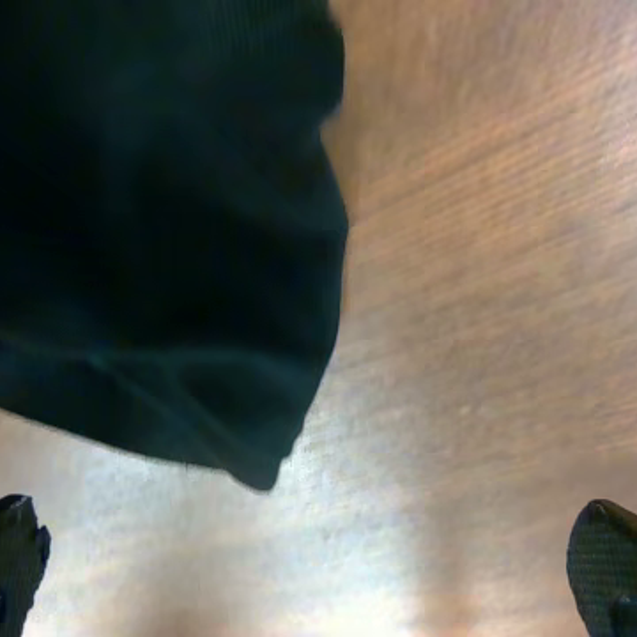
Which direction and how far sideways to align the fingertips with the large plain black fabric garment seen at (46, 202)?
Left 6.8 cm
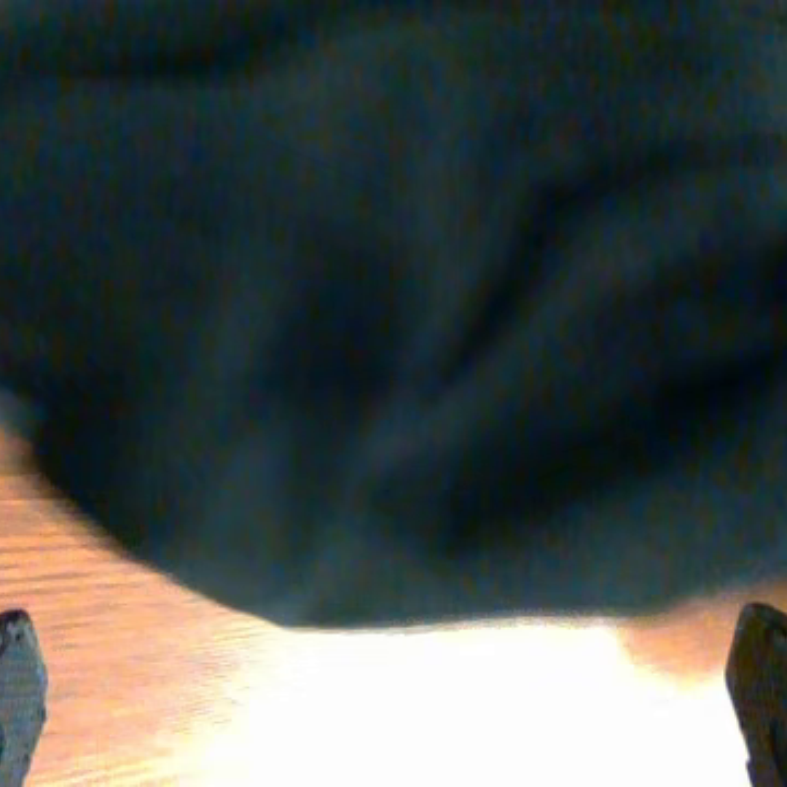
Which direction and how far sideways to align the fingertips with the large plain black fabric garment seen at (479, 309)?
Right 2.1 cm
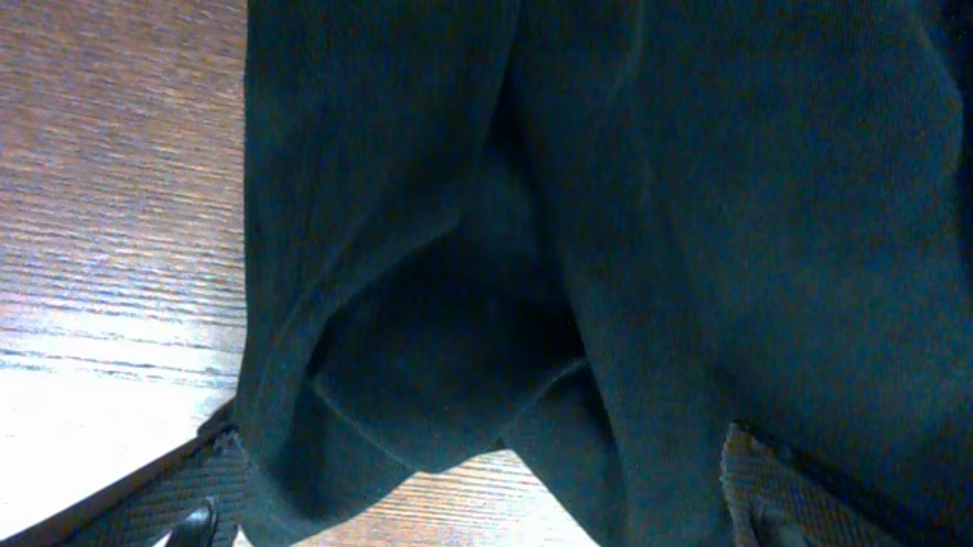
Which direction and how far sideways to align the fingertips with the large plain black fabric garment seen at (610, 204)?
Right 3.4 cm
